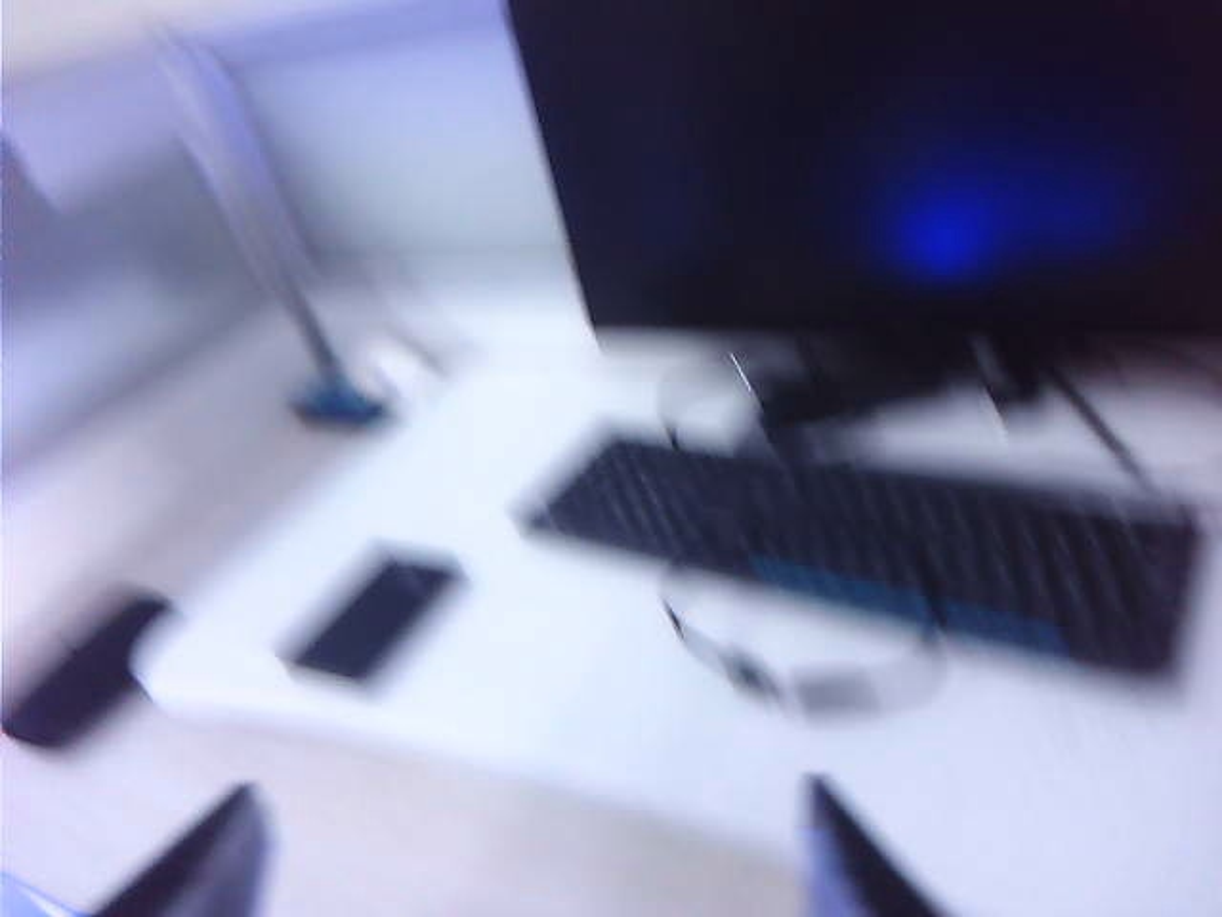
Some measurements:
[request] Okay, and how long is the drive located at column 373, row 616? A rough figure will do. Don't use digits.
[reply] Eleven centimetres
